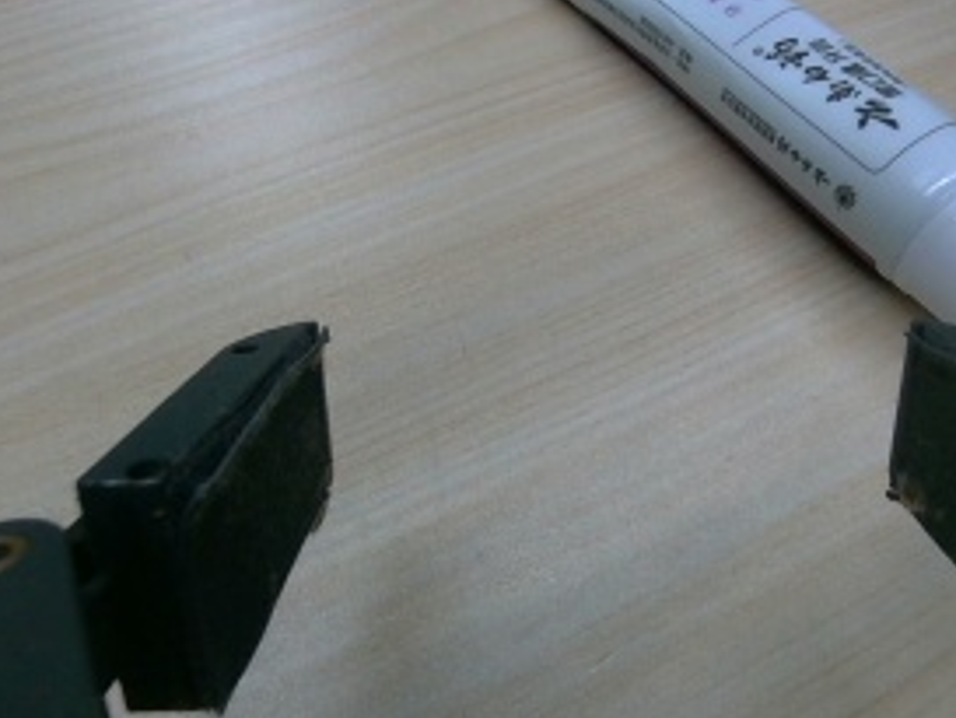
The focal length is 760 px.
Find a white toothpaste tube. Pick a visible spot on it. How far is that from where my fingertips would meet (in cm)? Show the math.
Where the fingertips would meet: at (618, 359), depth ≈ 11.4 cm
White toothpaste tube: at (775, 82), depth ≈ 15.5 cm
Ahead = object depth - fingertip depth = 15.5 - 11.4 = 4.1 cm
Right of the fingertips ≈ 3.6 cm
Down from the fingertips ≈ -5.4 cm
Total distance = √(ahead² + right² + down²) = √(4.1² + 3.6² + (-5.4)²) = 7.7 cm
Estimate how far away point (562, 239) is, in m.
0.161
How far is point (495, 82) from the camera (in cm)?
19.0
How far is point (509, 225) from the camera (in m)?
0.163
